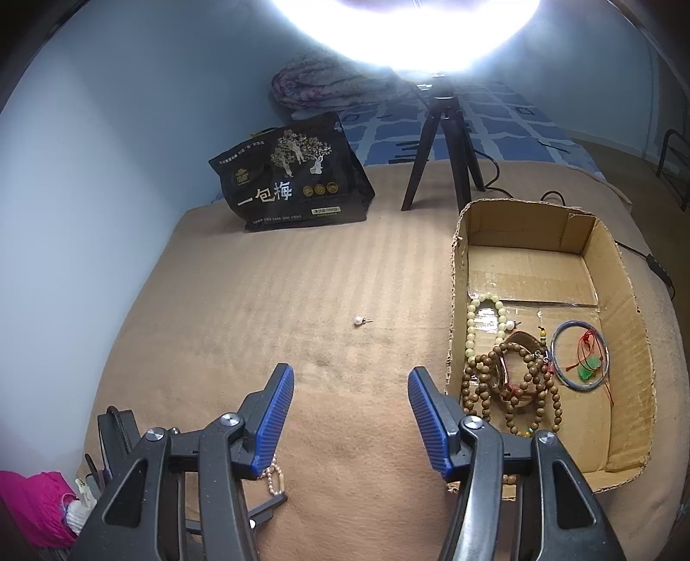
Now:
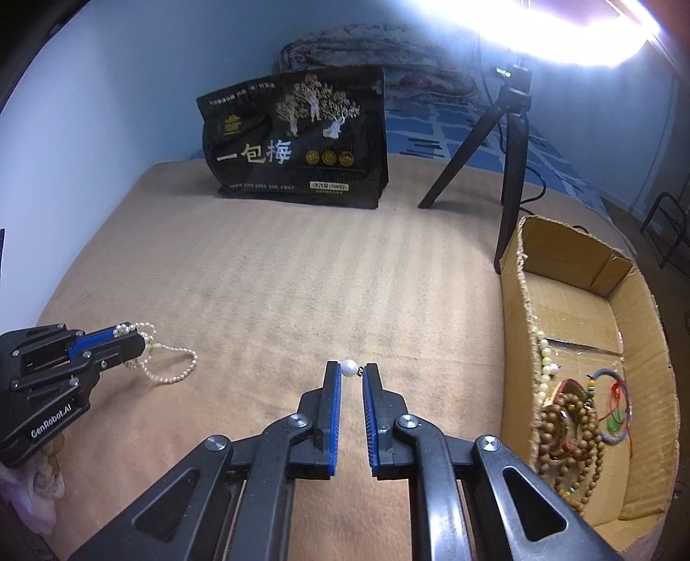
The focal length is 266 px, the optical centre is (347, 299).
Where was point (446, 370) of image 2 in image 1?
[414, 334]
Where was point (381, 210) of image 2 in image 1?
[369, 221]
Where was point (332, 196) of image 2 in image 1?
[330, 217]
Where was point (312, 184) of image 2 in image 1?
[313, 211]
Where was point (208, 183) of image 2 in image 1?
[236, 221]
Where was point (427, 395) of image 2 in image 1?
[399, 353]
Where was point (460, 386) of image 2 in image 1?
[424, 345]
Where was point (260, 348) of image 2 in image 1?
[288, 337]
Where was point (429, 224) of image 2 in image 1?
[406, 224]
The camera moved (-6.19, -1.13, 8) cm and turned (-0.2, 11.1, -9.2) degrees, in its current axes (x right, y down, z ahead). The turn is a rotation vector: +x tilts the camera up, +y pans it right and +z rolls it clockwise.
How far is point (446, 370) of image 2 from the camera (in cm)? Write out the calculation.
In image 1: (414, 334)
Lens distortion: too large to triangulate
Estimated depth: about 17.8 cm
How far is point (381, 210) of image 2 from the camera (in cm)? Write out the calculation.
In image 1: (369, 221)
Lens distortion: small
Without the rotation = (369, 221) rotated by (0.2, -11.1, 9.2) degrees = (330, 221)
Parallax in x = 330 - 381 = -51 px
Pixels from centre = 330 - 347 = -17 px
Depth = (focal length * move right - pixels from centre * move ahead) / parallax = (266 * (-6.19) - (-17) * 8) / (-51) = (-1646.54 - (-136)) / (-51) = -1510.54 / (-51) = 29.6 cm
